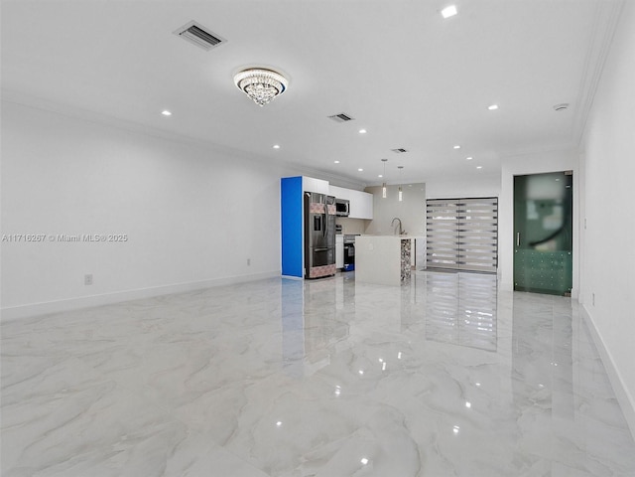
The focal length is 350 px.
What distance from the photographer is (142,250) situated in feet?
17.5

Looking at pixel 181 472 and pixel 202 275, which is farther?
pixel 202 275

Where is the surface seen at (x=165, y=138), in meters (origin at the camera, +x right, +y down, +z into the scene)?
(-2.47, -1.62, 5.64)

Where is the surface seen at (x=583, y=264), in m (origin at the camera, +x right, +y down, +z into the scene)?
(3.93, 0.39, 5.13)

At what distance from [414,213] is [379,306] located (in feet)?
19.5

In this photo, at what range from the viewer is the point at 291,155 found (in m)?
7.02

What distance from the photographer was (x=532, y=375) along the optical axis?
2.56m

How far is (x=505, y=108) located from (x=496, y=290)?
329cm

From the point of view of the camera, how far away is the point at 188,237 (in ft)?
19.6

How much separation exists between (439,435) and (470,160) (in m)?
6.67

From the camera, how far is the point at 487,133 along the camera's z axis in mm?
5309

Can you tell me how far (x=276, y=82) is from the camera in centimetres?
340

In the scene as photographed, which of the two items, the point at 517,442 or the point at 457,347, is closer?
the point at 517,442

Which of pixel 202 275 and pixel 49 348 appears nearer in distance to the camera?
pixel 49 348

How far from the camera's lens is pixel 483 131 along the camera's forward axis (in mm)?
5219

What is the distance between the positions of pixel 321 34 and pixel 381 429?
278 cm

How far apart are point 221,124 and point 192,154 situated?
126cm

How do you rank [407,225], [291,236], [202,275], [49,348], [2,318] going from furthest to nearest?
[407,225] > [291,236] > [202,275] > [2,318] > [49,348]

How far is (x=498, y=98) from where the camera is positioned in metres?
3.96

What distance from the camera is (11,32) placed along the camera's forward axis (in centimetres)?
276

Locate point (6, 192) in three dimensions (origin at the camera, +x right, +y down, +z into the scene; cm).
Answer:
(-361, -54, 404)

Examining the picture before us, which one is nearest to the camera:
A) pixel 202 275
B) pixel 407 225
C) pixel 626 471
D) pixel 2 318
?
pixel 626 471

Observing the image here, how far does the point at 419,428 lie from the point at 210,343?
2100mm
